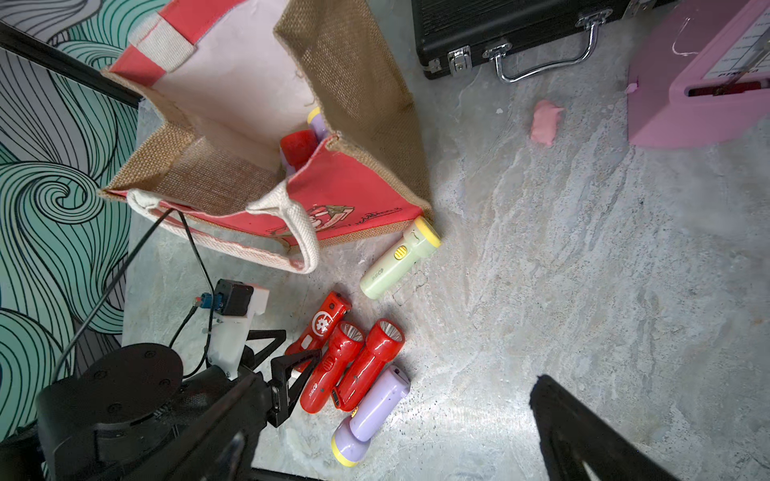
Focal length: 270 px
Operator: Which gripper-frame move puts the fingers right at the small pink scrap at (x=546, y=119)?
A) left 180 millimeters, down 62 millimeters, forward 281 millimeters
B) left 180 millimeters, up 62 millimeters, forward 281 millimeters
C) right 180 millimeters, up 62 millimeters, forward 281 millimeters
D) right 180 millimeters, down 62 millimeters, forward 281 millimeters
Robot: C)
Operator: need the TCP aimed at the black hard case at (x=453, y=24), camera frame up or down?
A) down
B) up
Robot: B)
Operator: How do I reposition the tool tip sideways and up or down so it's aimed at the lilac flashlight?
A) right 41 millimeters, up 262 millimeters
B) right 41 millimeters, down 262 millimeters
C) left 41 millimeters, down 262 millimeters
D) left 41 millimeters, up 262 millimeters
Robot: C)
Operator: How far across, left or right, is the black hard case from the jaws?
A) right 73 millimeters
B) left 73 millimeters
Robot: A)
